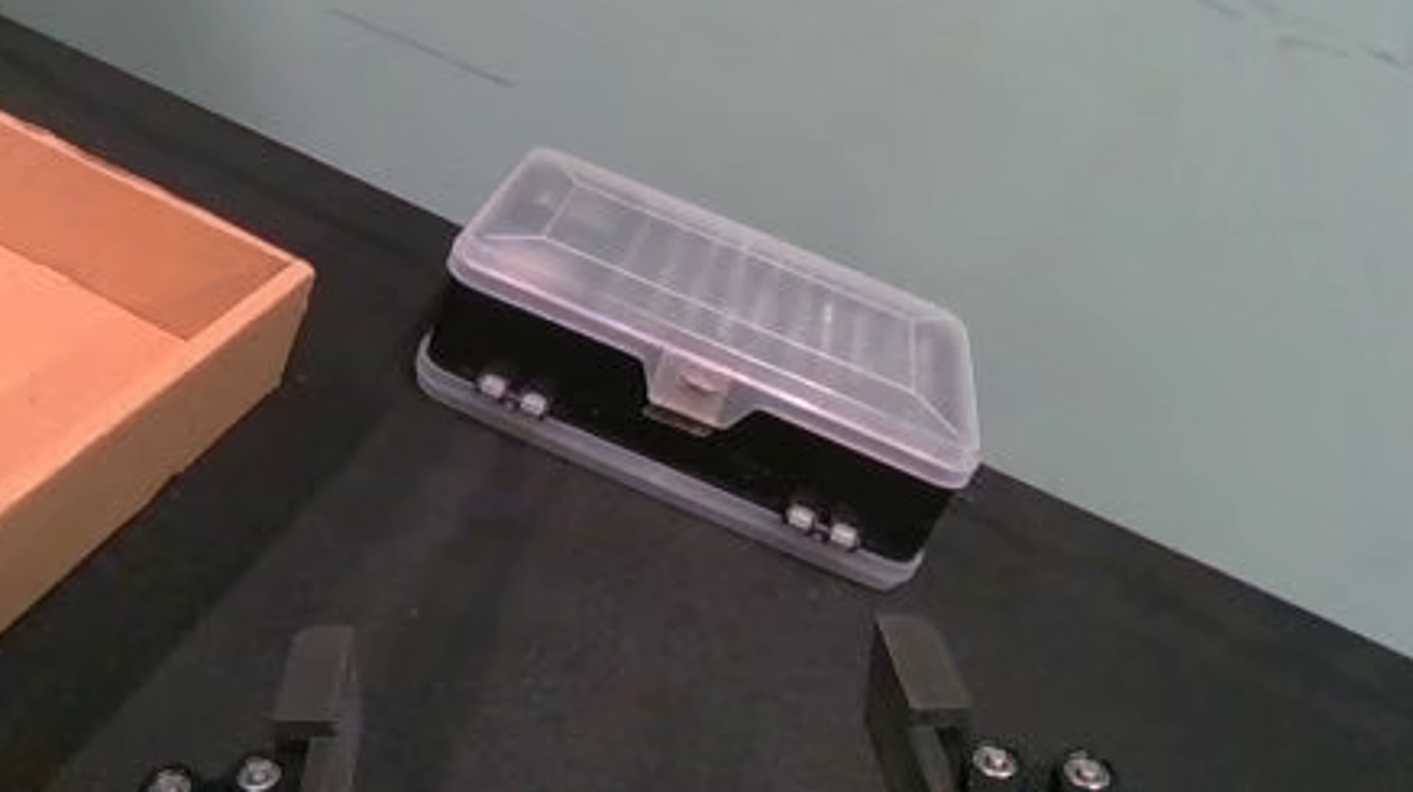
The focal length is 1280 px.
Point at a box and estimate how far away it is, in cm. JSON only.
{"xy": [761, 386], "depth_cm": 34.8}
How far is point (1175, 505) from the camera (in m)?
0.685
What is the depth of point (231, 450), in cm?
32.5
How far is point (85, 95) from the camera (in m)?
0.459
